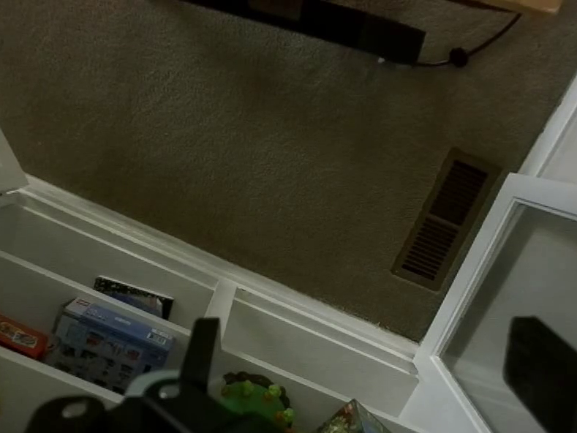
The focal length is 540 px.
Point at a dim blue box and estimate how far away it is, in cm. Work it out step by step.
Location: (110, 348)
Edges: (56, 327), (158, 369)
Size in the image = sqrt((158 - 56)^2 + (369 - 327)^2) = 110 px
Real size ≈ 18.8 cm
Depth = focal length * real size / size in the image = 540 * 18.8 / 110 = 92.3 cm
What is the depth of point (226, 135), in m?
1.269
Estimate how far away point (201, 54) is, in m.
1.219
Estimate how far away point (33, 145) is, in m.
1.319
